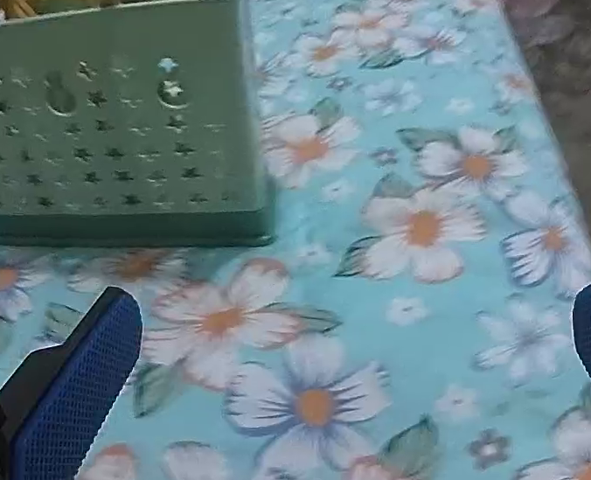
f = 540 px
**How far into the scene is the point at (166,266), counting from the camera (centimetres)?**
approx. 28.2cm

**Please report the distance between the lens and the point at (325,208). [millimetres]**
approx. 297mm

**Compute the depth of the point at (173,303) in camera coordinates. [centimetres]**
approx. 26.5cm

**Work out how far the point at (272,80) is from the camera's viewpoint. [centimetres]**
approx. 38.5cm

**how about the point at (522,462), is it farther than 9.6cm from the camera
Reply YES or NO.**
YES

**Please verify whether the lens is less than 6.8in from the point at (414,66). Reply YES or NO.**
NO

